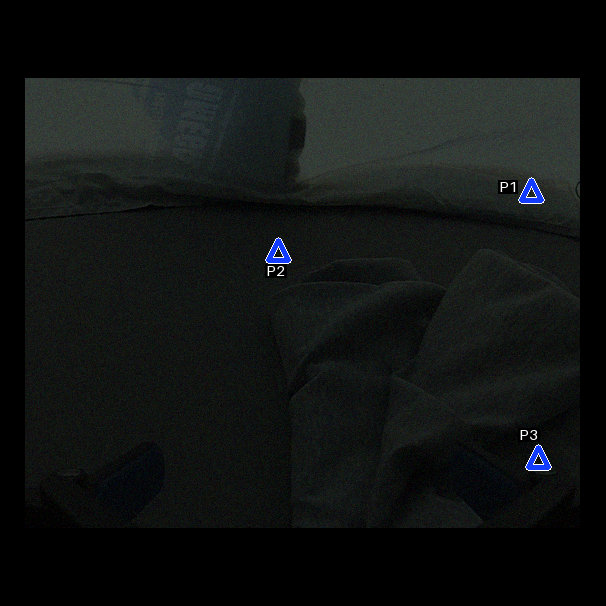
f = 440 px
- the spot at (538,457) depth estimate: 15.9 cm
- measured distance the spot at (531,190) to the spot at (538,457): 38.8 cm
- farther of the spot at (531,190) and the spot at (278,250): the spot at (531,190)
